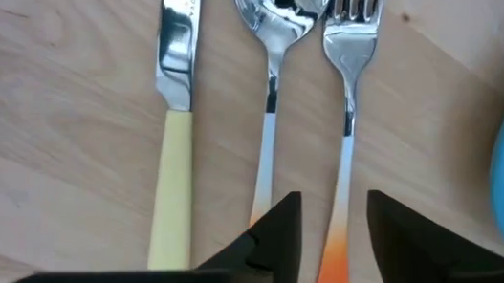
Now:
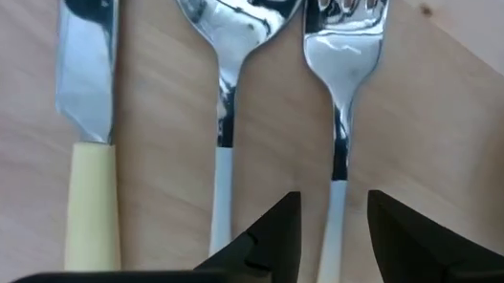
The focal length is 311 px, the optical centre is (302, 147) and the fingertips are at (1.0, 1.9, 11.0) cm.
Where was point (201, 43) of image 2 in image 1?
[255, 41]
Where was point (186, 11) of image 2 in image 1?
[248, 19]
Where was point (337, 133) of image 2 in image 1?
[346, 107]
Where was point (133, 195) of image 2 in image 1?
[203, 151]
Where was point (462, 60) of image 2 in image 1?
[431, 52]
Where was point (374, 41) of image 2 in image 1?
[371, 39]
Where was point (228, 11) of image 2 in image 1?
[280, 20]
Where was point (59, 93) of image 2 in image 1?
[157, 76]
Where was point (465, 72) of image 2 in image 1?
[433, 60]
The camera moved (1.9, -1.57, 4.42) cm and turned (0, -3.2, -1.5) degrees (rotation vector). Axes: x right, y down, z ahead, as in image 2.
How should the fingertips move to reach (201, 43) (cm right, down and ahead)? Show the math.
Match in image 1: (255, 41)
Lens distortion: small
Without the rotation = (255, 41) rotated by (0, 3.2, 1.5) degrees = (275, 41)
Shift in x = 275 - 201 = 74 px
Pixels from centre = 275 - 302 = -27 px
Depth = (focal length * move right - pixels from centre * move ahead) / shift = (311 * 1.9 - (-27) * 4.42) / 74 = (590.9 - (-119.34)) / 74 = 710.24 / 74 = 9.6 cm
Right of the camera = (x - centre x) * depth / focal length = (201 - 302) * 9.6 / 311 = -3.1 cm
Down from the camera = (y - centre y) * depth / focal length = (43 - 147) * 9.6 / 311 = -3.2 cm
Offset = (right, down, depth) - fingertips = (-3.1, -3.2, 9.6) - (1.0, 1.9, 11.0) = (-4.1, -5.1, -1.4) cm
Between the fingers? no
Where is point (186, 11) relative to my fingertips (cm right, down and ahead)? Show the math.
Match in image 1: (248, 19)
Lens distortion: small
Without the rotation = (248, 19) rotated by (0, 3.2, 1.5) degrees = (269, 19)
Shift in x = 269 - 186 = 83 px
Pixels from centre = 269 - 302 = -33 px
Depth = (focal length * move right - pixels from centre * move ahead) / shift = (311 * 1.9 - (-33) * 4.42) / 83 = (590.9 - (-145.86)) / 83 = 736.76 / 83 = 8.9 cm
Right of the camera = (x - centre x) * depth / focal length = (186 - 302) * 8.9 / 311 = -3.3 cm
Down from the camera = (y - centre y) * depth / focal length = (11 - 147) * 8.9 / 311 = -3.9 cm
Offset = (right, down, depth) - fingertips = (-3.3, -3.9, 8.9) - (1.0, 1.9, 11.0) = (-4.3, -5.8, -2.1) cm
Between the fingers? no
